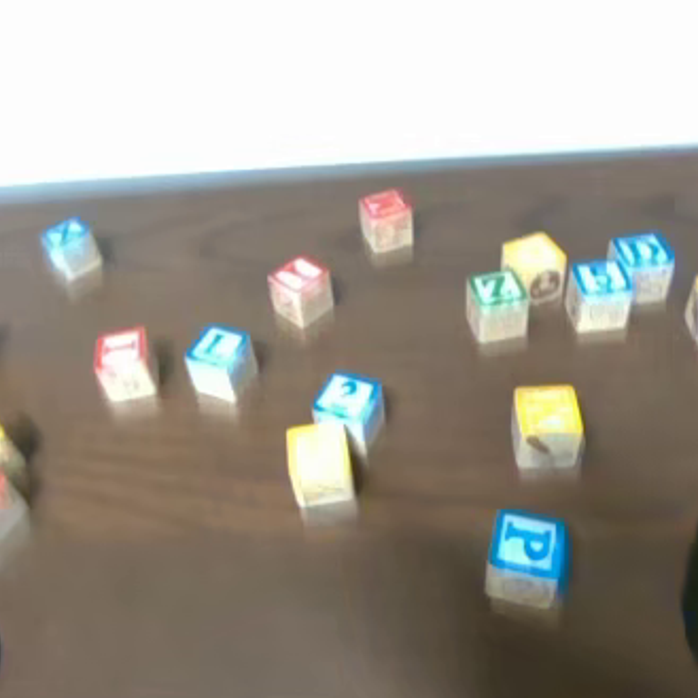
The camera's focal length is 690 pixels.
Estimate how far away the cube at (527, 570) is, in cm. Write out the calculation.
Physical span ≈ 4.0 cm
Opposite edges: (521, 603), (539, 515)
Span in pixels = √((539 - 521)² + (603 - 515)²) = 90 px
Depth = focal length · physical span / span in pixels = 690 · 4.0 / 90 = 30.7 cm
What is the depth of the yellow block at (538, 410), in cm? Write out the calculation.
Physical span ≈ 3.0 cm
Opposite edges: (516, 412), (578, 409)
Span in pixels = √((578 - 516)² + (412 - 409)²) = 62 px
Depth = focal length · physical span / span in pixels = 690 · 3.0 / 62 = 33.4 cm
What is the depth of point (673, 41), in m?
0.48
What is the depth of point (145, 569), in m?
0.35
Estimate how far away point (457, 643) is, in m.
0.31
